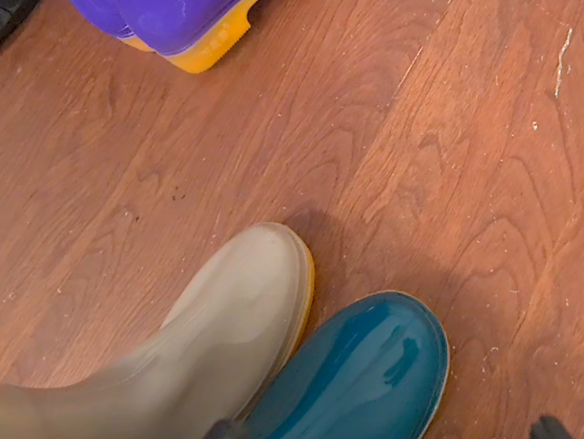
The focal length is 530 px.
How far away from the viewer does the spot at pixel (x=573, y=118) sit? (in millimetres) Somewhere near 325 mm.
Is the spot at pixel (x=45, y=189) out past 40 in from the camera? no
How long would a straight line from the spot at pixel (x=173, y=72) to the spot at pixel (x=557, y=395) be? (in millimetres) Looks like 375 mm.
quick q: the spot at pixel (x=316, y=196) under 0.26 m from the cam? no
